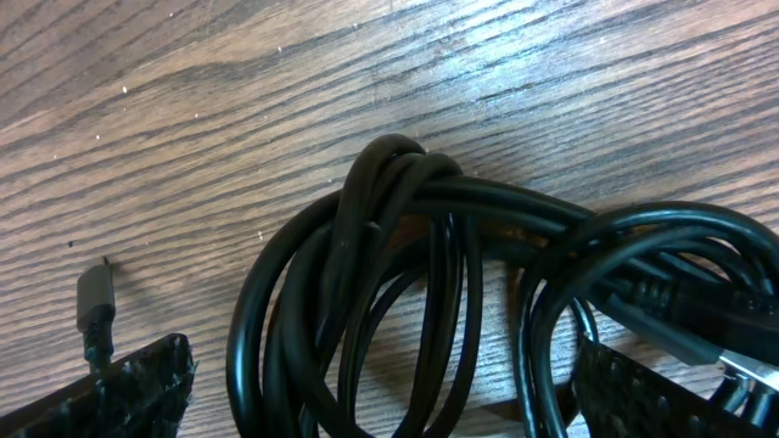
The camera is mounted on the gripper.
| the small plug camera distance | 13 centimeters |
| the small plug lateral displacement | 9 centimeters to the left |
